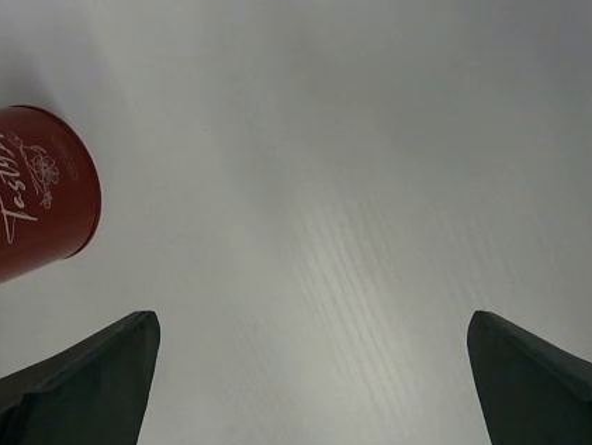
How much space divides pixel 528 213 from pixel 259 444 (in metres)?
0.188

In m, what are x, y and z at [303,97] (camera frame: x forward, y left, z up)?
(0.243, -0.003, 0.054)

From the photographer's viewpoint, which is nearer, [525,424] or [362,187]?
[525,424]

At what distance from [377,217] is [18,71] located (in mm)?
202

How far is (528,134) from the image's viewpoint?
21.3cm

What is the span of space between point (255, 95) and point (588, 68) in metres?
0.135

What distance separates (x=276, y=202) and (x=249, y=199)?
0.045ft

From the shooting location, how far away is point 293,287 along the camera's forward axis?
26.7cm

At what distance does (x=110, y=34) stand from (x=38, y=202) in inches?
3.39

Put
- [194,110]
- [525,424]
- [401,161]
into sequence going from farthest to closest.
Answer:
[194,110] → [401,161] → [525,424]

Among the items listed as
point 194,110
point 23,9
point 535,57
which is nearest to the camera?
point 535,57

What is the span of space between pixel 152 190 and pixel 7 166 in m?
0.065

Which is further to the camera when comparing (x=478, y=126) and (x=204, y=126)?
(x=204, y=126)

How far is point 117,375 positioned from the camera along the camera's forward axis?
12.1cm

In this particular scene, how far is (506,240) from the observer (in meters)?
0.226

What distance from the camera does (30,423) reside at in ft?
0.279

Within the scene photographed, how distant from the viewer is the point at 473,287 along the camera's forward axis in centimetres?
23.5

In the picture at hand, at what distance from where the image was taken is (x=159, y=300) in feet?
0.981

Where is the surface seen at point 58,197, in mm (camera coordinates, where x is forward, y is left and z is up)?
(270, 114, 12)

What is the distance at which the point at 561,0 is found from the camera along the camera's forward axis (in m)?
0.199

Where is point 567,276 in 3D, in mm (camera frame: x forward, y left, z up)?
(220, -111, -22)

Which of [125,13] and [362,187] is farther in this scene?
[125,13]

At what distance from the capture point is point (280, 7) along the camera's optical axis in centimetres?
23.7
